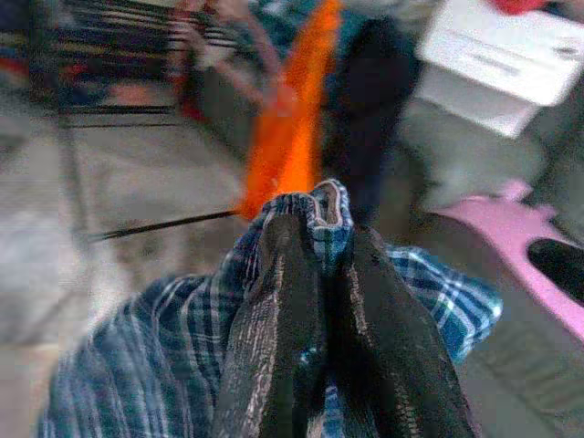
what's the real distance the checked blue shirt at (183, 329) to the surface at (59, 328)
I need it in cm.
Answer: 88.5
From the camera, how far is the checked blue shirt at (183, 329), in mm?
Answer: 124
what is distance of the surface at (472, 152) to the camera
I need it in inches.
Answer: 34.3
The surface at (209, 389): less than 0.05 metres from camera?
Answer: no
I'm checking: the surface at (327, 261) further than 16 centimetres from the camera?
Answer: no
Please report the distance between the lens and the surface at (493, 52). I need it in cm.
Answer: 94.3
